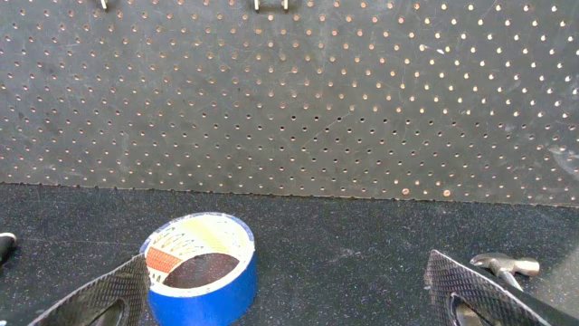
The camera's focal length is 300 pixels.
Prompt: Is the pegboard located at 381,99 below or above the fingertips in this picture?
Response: above

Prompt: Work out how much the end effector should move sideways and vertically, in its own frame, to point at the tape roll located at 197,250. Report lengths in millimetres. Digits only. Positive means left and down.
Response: 92, 139

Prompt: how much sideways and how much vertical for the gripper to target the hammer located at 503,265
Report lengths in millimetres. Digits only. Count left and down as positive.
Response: -201, 141

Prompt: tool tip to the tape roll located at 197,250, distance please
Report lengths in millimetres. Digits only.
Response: 220

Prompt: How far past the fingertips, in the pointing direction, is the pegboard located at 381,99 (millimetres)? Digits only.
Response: 247

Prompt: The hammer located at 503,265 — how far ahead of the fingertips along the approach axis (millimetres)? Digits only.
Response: 130

